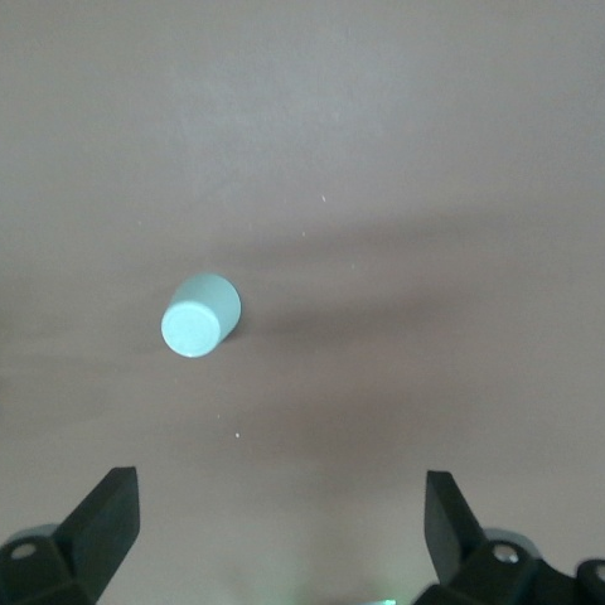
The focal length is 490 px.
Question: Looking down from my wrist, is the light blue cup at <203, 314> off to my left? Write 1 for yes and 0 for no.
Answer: 1

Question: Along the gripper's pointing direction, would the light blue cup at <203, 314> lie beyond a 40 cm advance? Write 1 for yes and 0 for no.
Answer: 0

